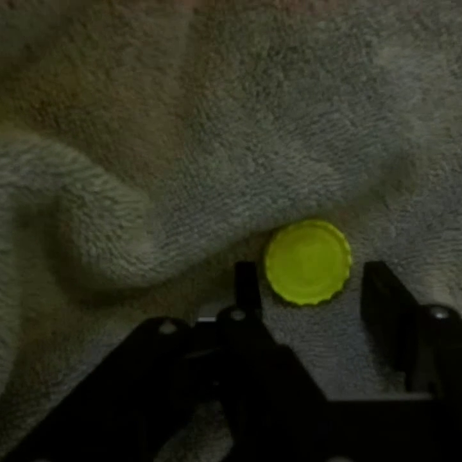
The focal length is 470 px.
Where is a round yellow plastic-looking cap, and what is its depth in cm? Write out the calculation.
Location: (308, 262)
Edges: (266, 276), (351, 249)
Apparent size = √((351 − 266)² + (276 − 249)²) = 89 px
Physical size ≈ 3.1 cm
Distance from the camera = focal length × physical size ÷ apparent size = 470 × 3.1 ÷ 89 = 16.4 cm
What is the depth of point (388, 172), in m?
0.162
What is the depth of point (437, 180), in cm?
16.8
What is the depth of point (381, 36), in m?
0.146
